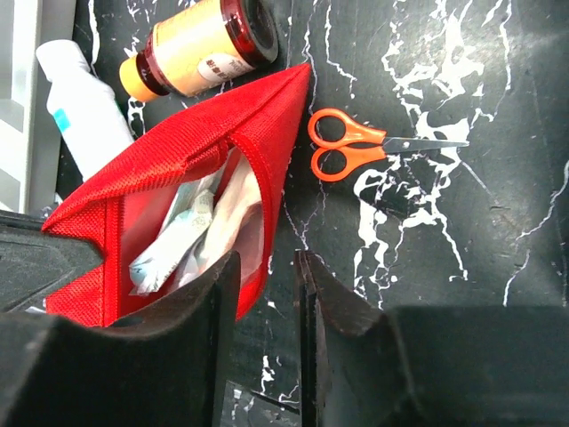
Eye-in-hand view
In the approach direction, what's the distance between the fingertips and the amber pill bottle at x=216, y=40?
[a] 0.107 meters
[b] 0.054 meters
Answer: a
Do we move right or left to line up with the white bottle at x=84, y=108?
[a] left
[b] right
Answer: a
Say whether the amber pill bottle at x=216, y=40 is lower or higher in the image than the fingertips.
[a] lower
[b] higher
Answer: b
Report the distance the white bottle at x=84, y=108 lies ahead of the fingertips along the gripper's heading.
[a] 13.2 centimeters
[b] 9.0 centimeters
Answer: a
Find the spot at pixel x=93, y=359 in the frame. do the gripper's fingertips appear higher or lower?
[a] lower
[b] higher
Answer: b
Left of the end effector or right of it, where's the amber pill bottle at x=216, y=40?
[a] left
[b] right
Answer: a
